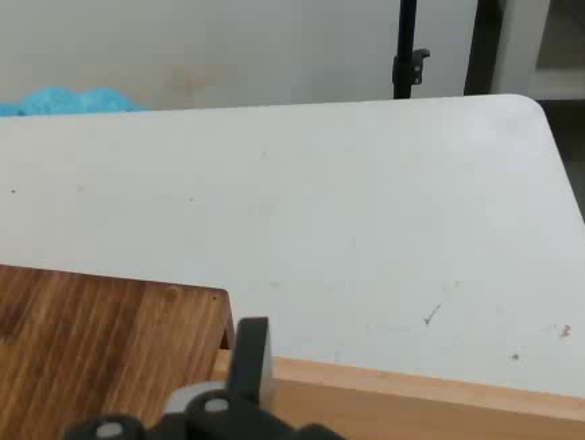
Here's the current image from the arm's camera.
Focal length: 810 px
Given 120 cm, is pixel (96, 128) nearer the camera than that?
yes
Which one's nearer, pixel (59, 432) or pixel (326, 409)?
pixel (59, 432)
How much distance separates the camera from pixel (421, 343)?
60.9 cm
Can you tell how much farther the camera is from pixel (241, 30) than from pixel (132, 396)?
72.6 cm
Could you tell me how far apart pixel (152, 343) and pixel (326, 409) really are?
11.2 cm
